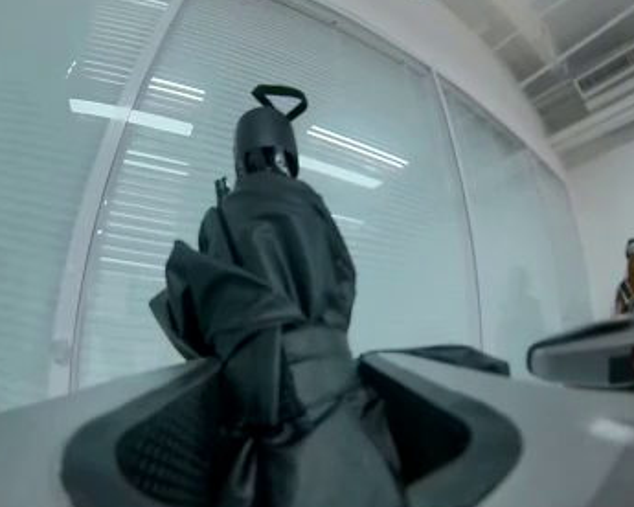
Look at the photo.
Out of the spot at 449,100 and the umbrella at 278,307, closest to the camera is the umbrella at 278,307.
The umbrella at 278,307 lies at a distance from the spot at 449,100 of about 161.9 centimeters.
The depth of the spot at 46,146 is 31.7 centimeters.
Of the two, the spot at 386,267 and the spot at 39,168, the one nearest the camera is the spot at 39,168.
